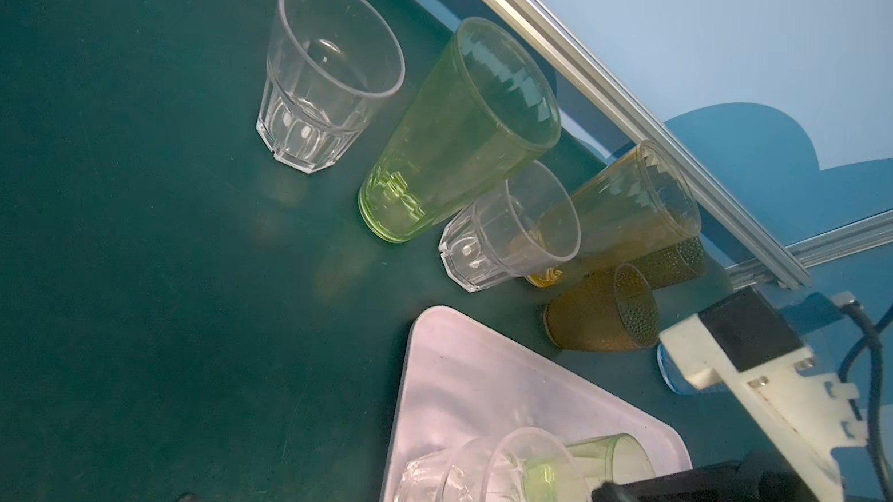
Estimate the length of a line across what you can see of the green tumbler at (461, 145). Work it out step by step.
Physical size ≈ 7.1 cm
Opposite edges: (407, 111), (510, 175)
Apparent size = √((510 - 407)² + (175 - 111)²) = 121 px
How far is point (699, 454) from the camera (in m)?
0.458
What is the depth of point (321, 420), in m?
0.235
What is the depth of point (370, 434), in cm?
24.8
